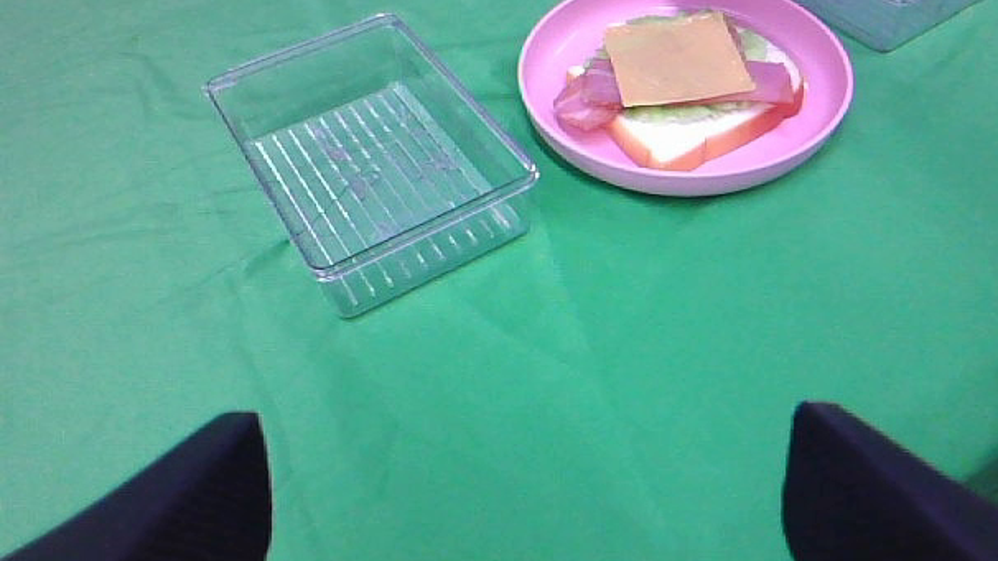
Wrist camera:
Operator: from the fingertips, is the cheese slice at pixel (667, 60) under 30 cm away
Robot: No
